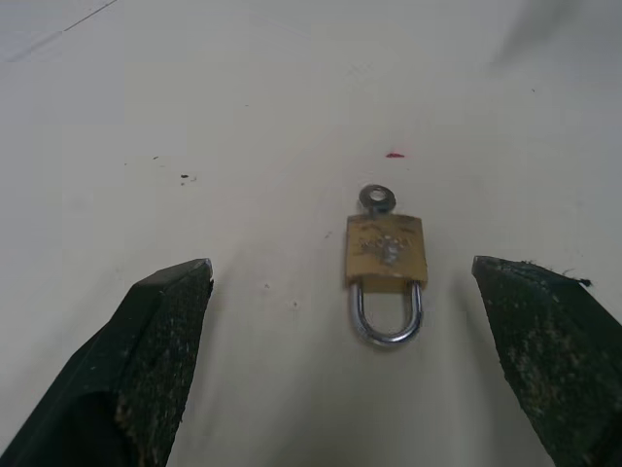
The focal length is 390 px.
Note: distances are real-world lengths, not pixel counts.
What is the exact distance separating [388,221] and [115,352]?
0.08 meters

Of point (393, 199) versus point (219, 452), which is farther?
point (393, 199)

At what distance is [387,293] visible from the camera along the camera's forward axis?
113 millimetres

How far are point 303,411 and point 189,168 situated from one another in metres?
0.10

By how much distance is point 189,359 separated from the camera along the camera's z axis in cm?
8.3

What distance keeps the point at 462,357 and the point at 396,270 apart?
29 mm

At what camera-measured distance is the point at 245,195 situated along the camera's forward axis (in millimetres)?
140

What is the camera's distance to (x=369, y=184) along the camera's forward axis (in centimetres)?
13.8

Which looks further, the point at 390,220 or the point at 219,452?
the point at 390,220

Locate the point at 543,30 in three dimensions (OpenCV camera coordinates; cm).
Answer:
(11.6, -10.2, 18.8)

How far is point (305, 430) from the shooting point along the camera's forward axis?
0.09 meters

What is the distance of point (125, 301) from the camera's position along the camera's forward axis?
7.2 cm

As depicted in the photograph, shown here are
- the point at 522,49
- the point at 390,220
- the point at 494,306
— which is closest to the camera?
the point at 494,306

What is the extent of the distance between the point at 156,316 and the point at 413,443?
0.218 ft

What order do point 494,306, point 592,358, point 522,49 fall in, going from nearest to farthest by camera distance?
point 592,358
point 494,306
point 522,49

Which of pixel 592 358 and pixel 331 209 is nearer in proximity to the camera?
pixel 592 358

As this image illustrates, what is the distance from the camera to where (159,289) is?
0.07 metres

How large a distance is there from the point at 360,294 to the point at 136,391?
0.215ft

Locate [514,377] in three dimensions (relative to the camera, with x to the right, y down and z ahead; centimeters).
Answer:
(4.3, 3.1, 8.1)

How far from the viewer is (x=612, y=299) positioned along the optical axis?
0.350 ft

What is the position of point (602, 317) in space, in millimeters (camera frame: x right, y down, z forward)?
(50, 14, 65)

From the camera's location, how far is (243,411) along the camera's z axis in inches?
3.83
